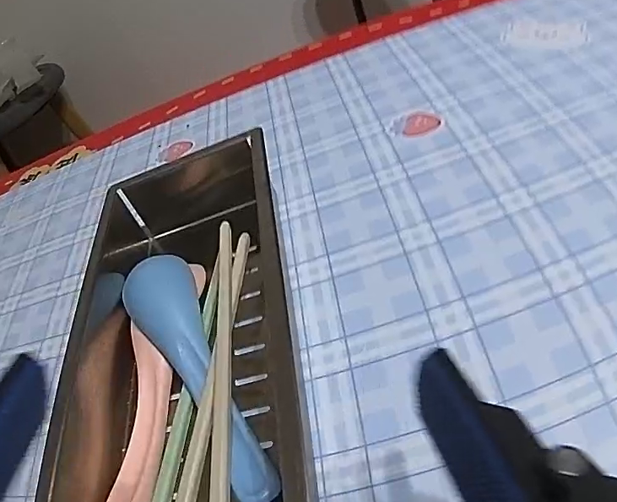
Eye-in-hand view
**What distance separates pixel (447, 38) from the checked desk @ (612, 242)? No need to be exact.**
roughly 0.23 m

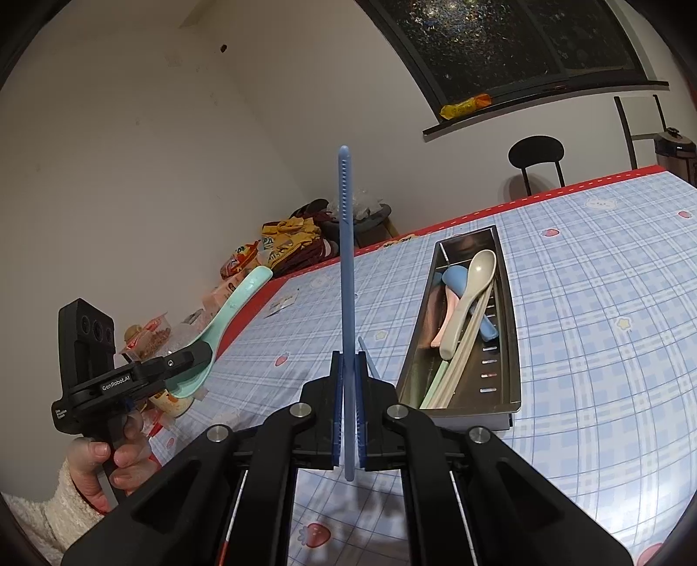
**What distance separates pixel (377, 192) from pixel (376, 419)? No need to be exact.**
roughly 1.34 m

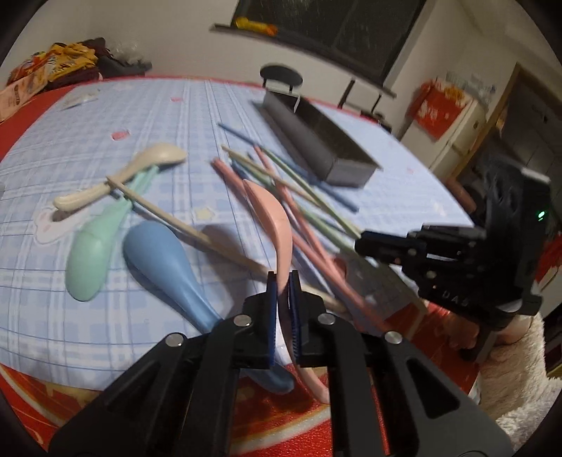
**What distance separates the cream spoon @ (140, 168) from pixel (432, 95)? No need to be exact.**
roughly 2.23 m

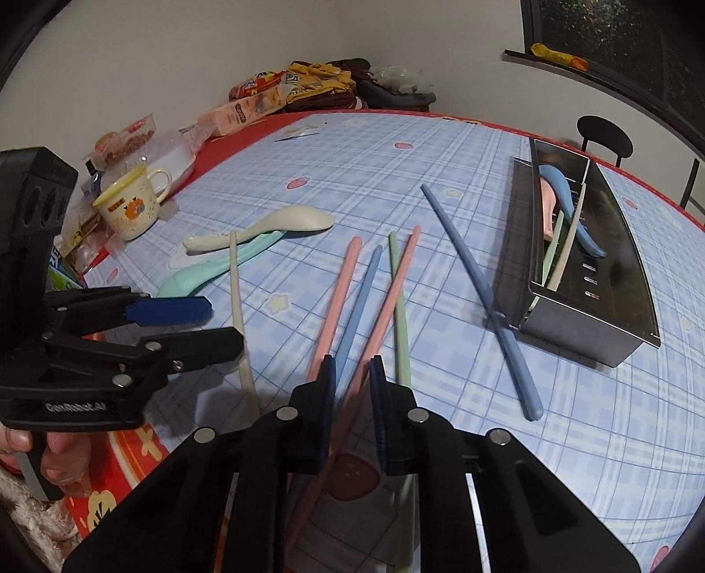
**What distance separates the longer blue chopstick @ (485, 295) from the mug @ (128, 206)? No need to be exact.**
roughly 0.41 m

